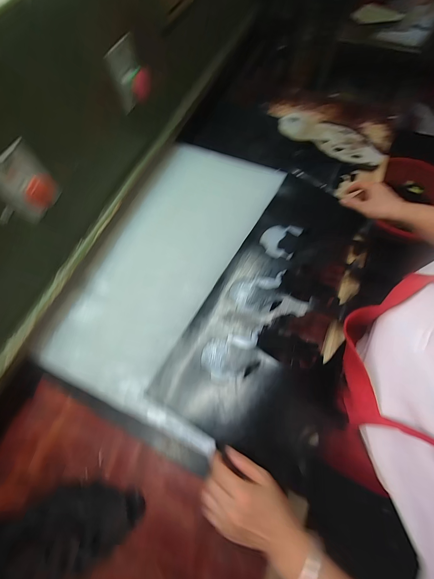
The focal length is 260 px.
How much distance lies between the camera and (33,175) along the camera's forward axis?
345mm

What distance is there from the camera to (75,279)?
0.515m

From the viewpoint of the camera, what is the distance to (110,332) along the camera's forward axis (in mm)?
471

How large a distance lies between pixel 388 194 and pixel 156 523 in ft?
2.277

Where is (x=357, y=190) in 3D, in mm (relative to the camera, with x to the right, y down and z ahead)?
(306, -214, 554)

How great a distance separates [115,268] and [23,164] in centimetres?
23.1

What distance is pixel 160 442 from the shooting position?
440mm

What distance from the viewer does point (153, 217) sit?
1.899 feet

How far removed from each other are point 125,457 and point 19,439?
7.70 inches

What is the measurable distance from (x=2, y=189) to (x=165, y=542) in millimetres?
550

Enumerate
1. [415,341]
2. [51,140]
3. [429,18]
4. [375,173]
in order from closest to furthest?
[415,341] → [51,140] → [375,173] → [429,18]

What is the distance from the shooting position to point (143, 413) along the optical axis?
16.52 inches

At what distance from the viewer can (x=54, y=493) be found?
0.401 metres

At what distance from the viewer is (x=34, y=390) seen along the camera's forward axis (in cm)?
49.3

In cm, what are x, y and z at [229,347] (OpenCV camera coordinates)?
(2.3, 10.1, 44.6)

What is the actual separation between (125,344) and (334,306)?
387 mm

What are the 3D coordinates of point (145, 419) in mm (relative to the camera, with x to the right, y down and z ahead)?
(-116, 211, 416)

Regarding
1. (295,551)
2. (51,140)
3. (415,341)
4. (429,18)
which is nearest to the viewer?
(415,341)

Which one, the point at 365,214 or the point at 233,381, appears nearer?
the point at 233,381

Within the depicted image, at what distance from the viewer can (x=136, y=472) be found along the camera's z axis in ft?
1.417

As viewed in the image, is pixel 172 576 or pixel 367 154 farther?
pixel 367 154

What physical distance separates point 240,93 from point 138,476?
1.041m

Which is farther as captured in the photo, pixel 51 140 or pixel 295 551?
pixel 51 140
